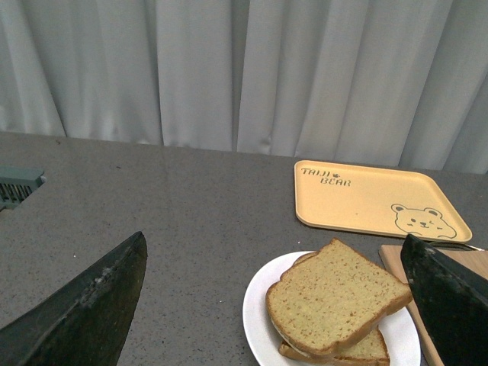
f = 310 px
Operator: how far ahead along the gripper direction is the plate @ (268,354)
Robot: 0.11 meters.
Operator: In the wrist camera, up or down from the end effector centerline, how far is the plate @ (268,354)?
Robot: 0.24 meters down.
